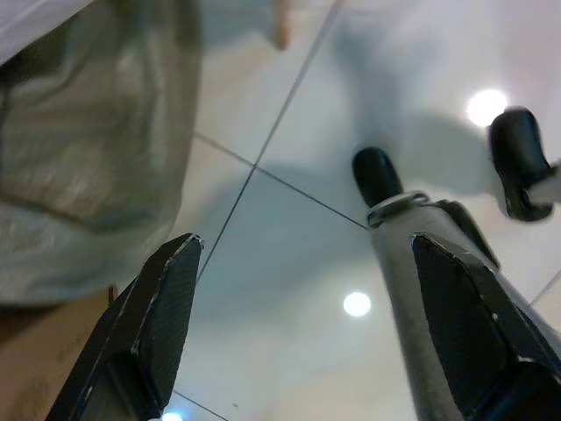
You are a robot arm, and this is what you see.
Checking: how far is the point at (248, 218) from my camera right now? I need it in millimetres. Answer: About 681 millimetres from the camera.
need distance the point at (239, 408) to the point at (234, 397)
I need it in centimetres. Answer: That's roughly 2.9 centimetres.
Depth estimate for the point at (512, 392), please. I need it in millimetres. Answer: Estimated at 68 millimetres.
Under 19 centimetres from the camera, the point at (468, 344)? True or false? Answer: true
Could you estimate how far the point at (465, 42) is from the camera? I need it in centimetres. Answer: It's about 56.1 centimetres away.
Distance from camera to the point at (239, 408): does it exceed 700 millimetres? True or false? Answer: true
